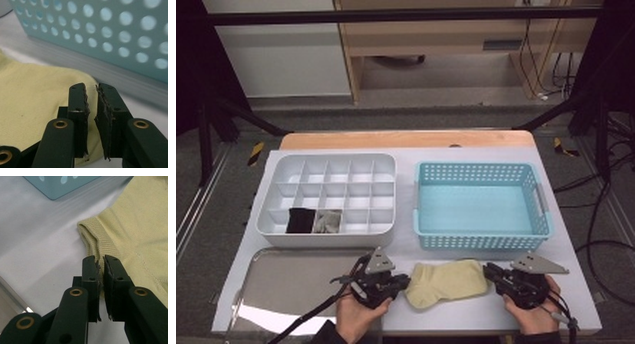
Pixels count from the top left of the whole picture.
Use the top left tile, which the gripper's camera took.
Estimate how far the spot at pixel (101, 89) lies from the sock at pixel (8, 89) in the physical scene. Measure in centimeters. Best guess: 9.6 cm.
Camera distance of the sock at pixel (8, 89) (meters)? The camera is 0.153 m from the sock at pixel (8, 89).
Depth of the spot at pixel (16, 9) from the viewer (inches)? About 7.1 in.
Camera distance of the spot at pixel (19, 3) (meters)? Its depth is about 0.168 m.
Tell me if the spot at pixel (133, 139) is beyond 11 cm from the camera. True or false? false
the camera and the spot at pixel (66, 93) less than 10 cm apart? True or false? false
